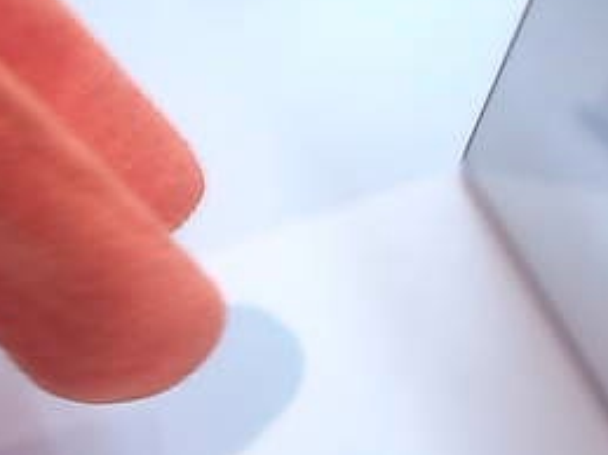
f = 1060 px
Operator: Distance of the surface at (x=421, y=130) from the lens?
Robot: 40.3 centimeters or so.
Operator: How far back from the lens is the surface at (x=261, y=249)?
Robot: It's about 37.7 centimeters away.
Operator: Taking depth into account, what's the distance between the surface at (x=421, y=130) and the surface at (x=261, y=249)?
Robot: roughly 7.8 centimeters
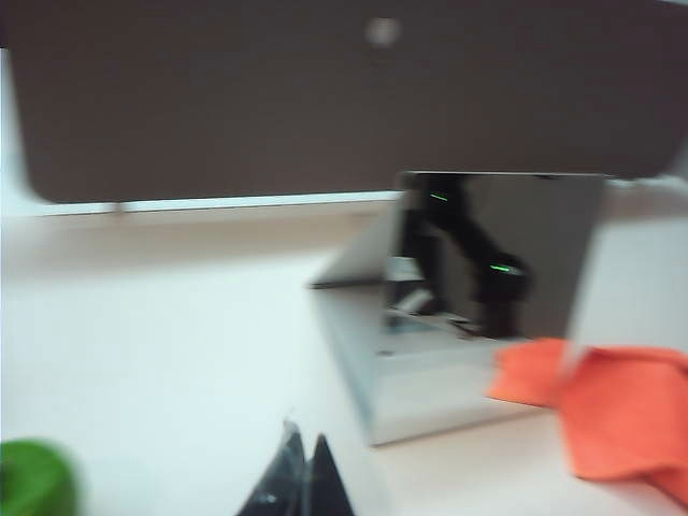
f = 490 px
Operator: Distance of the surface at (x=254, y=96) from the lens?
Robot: 60.1 centimeters or so.
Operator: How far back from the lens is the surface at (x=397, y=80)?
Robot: It's about 66.6 centimeters away.
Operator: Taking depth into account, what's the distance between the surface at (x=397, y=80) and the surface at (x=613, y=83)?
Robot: roughly 42.3 centimeters
